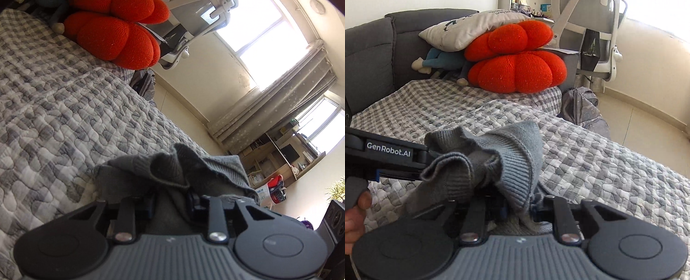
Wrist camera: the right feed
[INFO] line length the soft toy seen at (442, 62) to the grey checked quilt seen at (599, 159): 684 mm
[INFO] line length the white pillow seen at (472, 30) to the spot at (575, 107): 511 mm
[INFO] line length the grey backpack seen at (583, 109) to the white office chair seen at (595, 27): 546 mm
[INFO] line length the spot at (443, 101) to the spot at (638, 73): 2078 mm
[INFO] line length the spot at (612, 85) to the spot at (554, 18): 1442 mm
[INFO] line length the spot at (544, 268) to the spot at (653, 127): 1853 mm
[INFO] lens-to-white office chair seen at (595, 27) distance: 762 mm
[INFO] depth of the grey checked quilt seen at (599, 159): 279 mm
